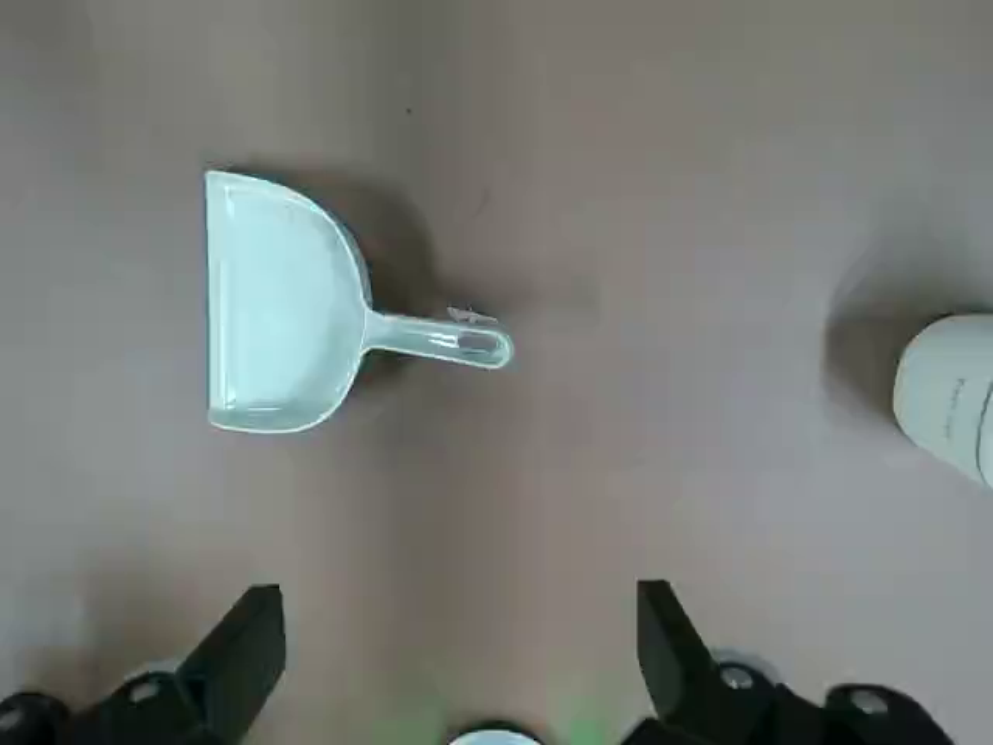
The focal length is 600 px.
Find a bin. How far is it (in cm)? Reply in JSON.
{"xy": [947, 398], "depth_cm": 46.2}
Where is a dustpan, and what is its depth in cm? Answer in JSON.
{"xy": [289, 301], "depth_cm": 55.7}
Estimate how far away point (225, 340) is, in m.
0.57
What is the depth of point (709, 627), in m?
0.62
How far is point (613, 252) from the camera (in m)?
0.53
